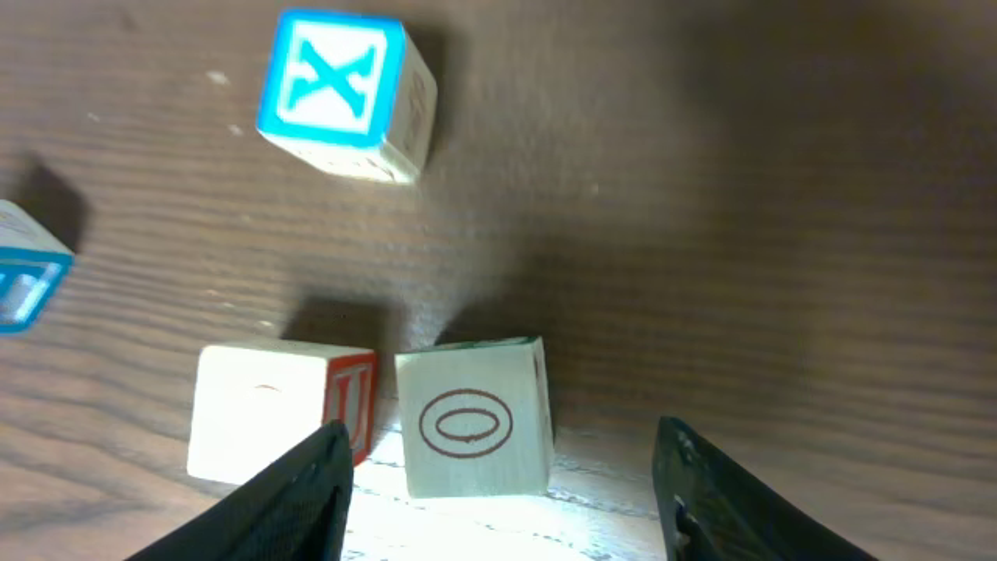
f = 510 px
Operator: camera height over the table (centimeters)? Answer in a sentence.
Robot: It's 13 cm up.
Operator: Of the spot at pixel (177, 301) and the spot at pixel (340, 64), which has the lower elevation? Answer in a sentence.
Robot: It's the spot at pixel (177, 301).
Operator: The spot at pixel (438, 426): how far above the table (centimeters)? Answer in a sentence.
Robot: It's 3 cm up.
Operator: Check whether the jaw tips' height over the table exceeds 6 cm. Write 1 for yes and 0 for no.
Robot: 0
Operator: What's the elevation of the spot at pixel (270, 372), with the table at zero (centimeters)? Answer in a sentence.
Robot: Its height is 3 cm.
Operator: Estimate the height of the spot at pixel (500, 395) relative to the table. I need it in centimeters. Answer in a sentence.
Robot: It's 3 cm up.
